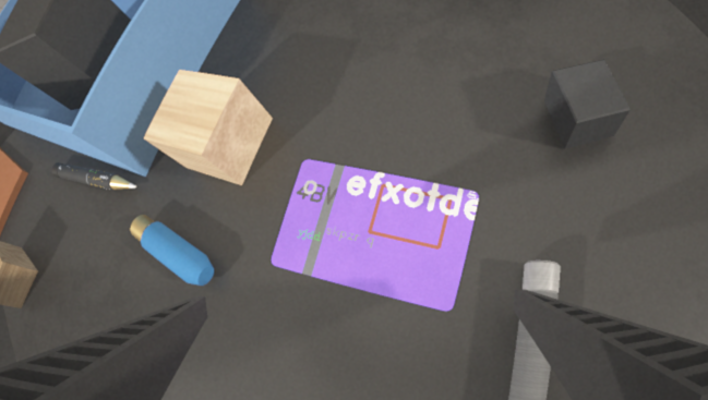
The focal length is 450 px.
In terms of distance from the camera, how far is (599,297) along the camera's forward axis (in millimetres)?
165

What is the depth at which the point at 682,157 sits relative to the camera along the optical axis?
0.172 metres

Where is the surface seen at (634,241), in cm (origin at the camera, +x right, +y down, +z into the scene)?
(12.3, 1.7, 16.8)

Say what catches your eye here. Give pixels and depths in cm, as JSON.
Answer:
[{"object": "block", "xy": [61, 35], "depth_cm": 20.7}, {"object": "plug", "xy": [172, 251], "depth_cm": 20.2}, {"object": "pen", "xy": [91, 177], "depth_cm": 24.2}, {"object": "card", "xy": [378, 232], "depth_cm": 19.7}, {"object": "marker", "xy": [528, 378], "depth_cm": 14.9}, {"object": "bin", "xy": [131, 69], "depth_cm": 20.8}]

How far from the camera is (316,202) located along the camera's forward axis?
208mm

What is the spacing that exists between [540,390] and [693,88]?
0.172 m

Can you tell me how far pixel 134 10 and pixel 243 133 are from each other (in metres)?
0.184

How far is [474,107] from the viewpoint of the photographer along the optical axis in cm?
20.5

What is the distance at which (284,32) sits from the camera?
250 mm

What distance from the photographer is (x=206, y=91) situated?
0.648ft

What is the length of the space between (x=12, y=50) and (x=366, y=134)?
0.710ft

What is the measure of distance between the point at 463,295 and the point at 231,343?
109mm

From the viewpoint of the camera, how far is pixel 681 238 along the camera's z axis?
0.531 feet

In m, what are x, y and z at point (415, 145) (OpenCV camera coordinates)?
(0.029, -0.026, 0.206)

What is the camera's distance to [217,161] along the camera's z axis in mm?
198
